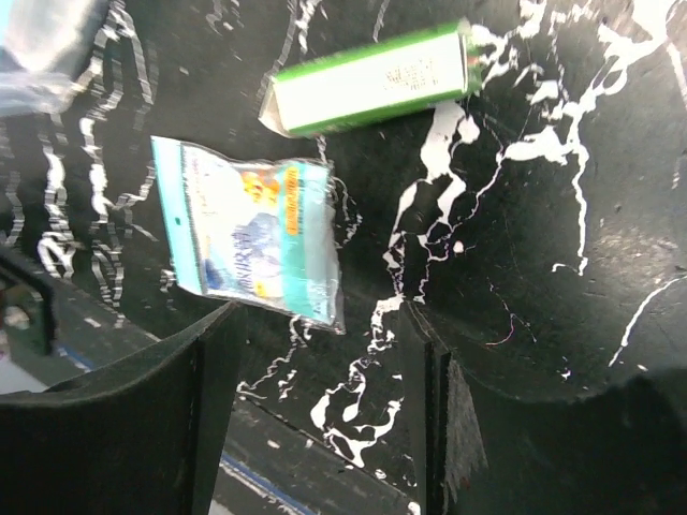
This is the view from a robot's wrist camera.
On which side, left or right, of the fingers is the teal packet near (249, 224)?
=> Left for the teal packet near (249, 224).
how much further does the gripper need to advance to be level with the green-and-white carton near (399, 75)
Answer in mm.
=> Approximately 28 mm.
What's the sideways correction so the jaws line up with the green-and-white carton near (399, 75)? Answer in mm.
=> 24 mm to the right, more or less.
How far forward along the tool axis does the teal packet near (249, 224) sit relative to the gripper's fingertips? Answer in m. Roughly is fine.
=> I'd say 0.04 m.
